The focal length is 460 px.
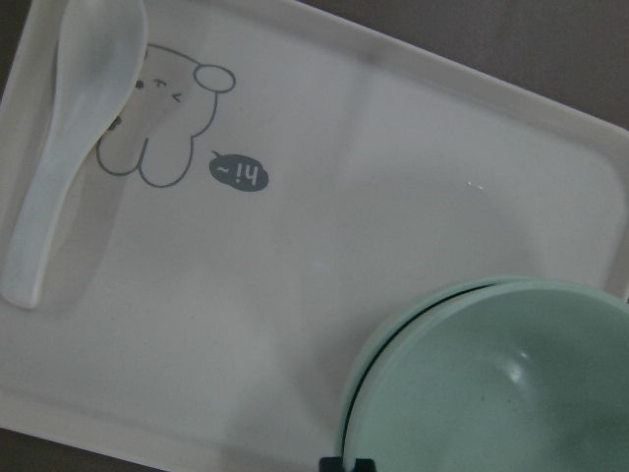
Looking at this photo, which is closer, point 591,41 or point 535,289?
point 535,289

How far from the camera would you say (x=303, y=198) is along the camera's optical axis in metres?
0.222

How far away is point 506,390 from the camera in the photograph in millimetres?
201

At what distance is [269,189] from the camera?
220mm

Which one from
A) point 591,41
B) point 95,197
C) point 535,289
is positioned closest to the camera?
point 535,289

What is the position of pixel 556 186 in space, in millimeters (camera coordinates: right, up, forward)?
(124, 27, 234)

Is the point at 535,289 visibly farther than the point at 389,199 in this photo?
No

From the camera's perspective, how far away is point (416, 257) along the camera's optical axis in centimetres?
22.9

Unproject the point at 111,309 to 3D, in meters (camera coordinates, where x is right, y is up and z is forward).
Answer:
(-0.096, -0.033, 0.215)

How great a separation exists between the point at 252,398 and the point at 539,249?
0.538 feet

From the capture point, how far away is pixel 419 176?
0.744ft

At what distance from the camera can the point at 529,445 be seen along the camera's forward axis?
0.199m

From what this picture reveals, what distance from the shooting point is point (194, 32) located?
211mm

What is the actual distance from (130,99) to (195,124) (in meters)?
0.031

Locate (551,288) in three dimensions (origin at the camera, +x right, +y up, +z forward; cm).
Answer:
(9.0, -1.9, 17.4)

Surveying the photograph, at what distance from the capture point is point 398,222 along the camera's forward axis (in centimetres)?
22.7

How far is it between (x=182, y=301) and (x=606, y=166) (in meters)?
0.226

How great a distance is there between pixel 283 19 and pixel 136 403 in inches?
7.69

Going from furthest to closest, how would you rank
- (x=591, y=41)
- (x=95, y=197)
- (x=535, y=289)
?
(x=591, y=41)
(x=95, y=197)
(x=535, y=289)

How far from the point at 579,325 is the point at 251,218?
0.148m

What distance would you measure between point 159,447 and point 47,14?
0.204 metres

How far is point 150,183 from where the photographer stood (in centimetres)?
21.3

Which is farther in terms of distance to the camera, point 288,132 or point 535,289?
point 288,132
